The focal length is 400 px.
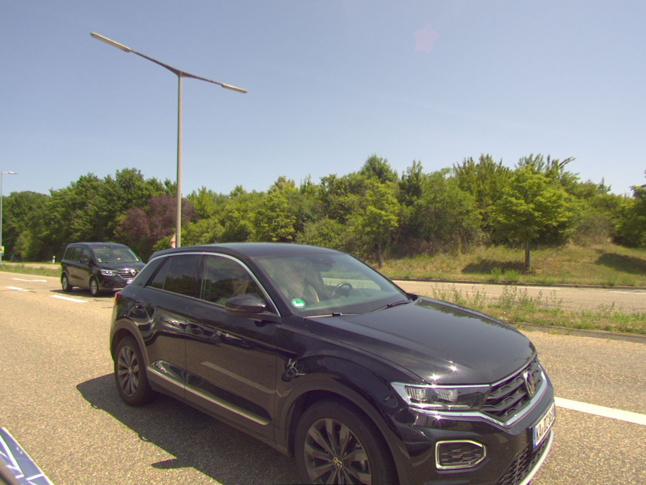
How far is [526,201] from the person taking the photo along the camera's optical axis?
24.8 metres

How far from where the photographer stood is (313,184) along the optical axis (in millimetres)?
45473

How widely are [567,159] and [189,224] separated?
4022 cm

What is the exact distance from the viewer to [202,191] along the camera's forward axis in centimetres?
4874

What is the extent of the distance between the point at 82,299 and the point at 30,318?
3732 mm

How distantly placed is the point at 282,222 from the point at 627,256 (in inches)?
1002

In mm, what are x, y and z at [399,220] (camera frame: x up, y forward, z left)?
(1615, 29655, -5650)

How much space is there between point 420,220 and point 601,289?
14.6 metres

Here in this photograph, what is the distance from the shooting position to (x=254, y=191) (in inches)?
1942

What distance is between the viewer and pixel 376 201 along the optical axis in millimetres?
28978

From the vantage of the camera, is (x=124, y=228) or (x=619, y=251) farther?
(x=124, y=228)

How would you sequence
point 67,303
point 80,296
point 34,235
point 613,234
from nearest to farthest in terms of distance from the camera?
point 67,303 → point 80,296 → point 613,234 → point 34,235

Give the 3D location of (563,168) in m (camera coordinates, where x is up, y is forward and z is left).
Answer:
(6.39, 35.94, -21.41)

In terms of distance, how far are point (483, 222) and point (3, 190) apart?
4228 centimetres

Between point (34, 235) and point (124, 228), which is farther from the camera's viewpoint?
point (34, 235)

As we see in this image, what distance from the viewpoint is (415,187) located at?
31436 mm

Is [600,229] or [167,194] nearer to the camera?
[600,229]

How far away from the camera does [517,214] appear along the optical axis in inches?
945

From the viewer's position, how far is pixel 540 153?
122 ft

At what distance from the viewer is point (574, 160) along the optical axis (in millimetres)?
35951

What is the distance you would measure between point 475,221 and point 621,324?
2275 centimetres

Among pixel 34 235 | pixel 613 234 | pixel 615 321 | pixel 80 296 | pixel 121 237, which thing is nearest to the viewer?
pixel 615 321

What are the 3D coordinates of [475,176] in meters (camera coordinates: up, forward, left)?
(4.90, 31.03, -11.74)
